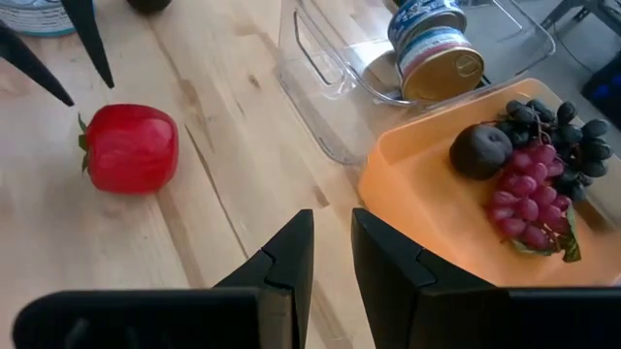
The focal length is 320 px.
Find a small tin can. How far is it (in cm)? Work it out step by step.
Position in the image: (439, 59)
Edges: (399, 70), (480, 57)
Span in the image = sqrt((480 - 399)^2 + (70 - 57)^2) = 82 px
Real span ≈ 8.0 cm
Distance = focal length * real span / span in the image = 320 * 8.0 / 82 = 31.2 cm
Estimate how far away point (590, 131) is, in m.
0.300
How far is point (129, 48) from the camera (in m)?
0.312
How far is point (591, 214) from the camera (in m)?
0.347
